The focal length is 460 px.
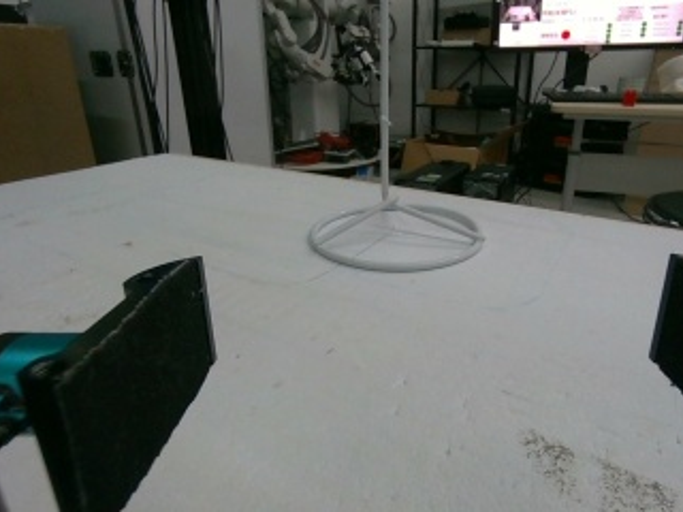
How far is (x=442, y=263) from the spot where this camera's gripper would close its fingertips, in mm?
204

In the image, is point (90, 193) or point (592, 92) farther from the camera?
point (592, 92)

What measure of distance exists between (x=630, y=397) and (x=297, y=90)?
3338 mm

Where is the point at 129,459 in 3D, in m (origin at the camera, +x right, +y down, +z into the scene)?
(-0.030, 0.029, 0.069)

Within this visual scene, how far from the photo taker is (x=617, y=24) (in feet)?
4.666

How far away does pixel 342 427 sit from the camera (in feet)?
0.588

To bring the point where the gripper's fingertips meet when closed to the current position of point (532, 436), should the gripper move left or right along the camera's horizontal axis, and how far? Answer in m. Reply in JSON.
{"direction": "right", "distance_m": 0.053}

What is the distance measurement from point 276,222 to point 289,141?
304.8cm

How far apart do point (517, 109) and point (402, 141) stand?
2.544 ft

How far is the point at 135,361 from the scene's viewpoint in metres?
0.071

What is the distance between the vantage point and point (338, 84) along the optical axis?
3346 mm

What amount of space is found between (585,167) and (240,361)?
1761 millimetres

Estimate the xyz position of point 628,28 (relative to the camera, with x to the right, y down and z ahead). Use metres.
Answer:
(0.928, -0.736, 1.414)

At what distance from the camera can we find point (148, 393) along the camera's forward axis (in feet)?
0.243

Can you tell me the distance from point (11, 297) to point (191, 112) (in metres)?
1.312

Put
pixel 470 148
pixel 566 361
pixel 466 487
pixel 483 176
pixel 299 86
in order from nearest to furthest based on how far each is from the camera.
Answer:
pixel 466 487
pixel 566 361
pixel 483 176
pixel 470 148
pixel 299 86

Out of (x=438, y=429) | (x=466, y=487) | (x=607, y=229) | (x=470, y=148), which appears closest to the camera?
(x=466, y=487)

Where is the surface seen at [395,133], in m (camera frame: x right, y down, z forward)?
(0.429, -0.949, 3.566)

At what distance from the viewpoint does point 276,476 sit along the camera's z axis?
0.525ft

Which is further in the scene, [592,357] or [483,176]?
[483,176]

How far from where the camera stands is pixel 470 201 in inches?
17.44

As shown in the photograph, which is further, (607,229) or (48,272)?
(607,229)

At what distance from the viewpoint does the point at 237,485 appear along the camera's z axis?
15.8 cm

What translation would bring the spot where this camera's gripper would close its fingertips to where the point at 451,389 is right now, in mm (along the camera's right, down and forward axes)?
(28, 48, 83)

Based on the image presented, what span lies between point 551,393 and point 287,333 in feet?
0.424

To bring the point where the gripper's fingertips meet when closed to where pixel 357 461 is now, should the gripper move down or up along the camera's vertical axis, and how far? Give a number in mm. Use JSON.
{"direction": "down", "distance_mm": 64}

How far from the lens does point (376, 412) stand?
18.5 cm
